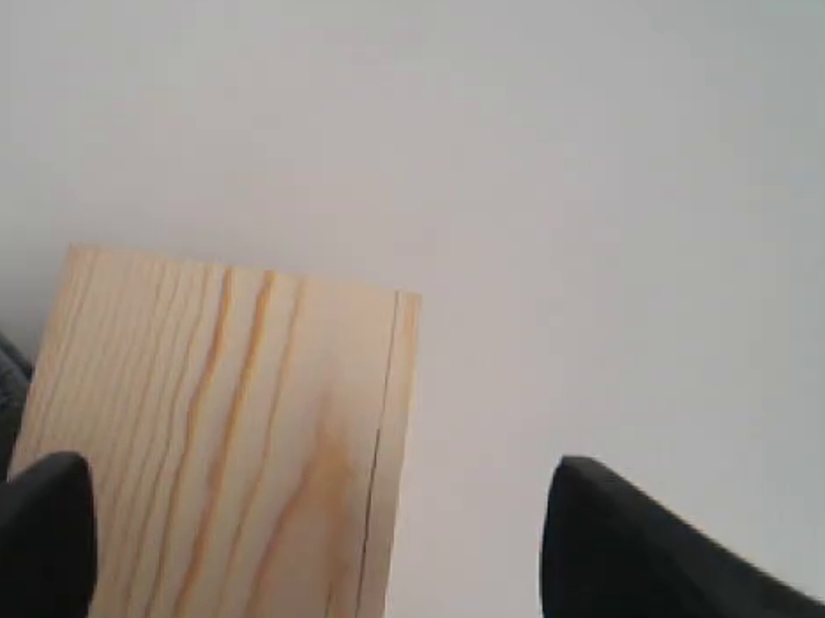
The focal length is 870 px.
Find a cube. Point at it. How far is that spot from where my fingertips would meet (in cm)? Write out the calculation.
Where the fingertips would meet: pixel (318, 564), depth ≈ 12.0 cm
Cube: pixel (223, 458), depth ≈ 16.5 cm
Ahead = object depth - fingertip depth = 16.5 - 12.0 = 4.5 cm
Right of the fingertips ≈ -1.7 cm
Down from the fingertips ≈ -0.8 cm
Distance = √(ahead² + right² + down²) = √(4.5² + (-1.7)² + (-0.8)²) = 4.9 cm
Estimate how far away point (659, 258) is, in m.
0.259
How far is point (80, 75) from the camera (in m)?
0.296
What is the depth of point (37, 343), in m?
0.270
